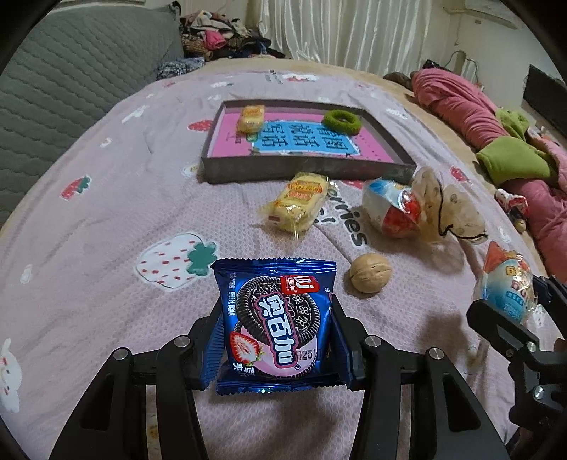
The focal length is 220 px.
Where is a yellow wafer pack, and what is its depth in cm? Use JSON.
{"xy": [299, 205], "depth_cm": 19.8}
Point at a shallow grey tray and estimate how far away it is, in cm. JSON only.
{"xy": [308, 170], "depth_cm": 26.1}
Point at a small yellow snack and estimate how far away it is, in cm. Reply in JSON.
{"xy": [251, 118], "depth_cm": 31.8}
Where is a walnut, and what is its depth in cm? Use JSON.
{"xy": [370, 277], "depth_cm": 15.6}
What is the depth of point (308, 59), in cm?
170.7
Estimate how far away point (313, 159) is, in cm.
25.1
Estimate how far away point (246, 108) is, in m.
0.341
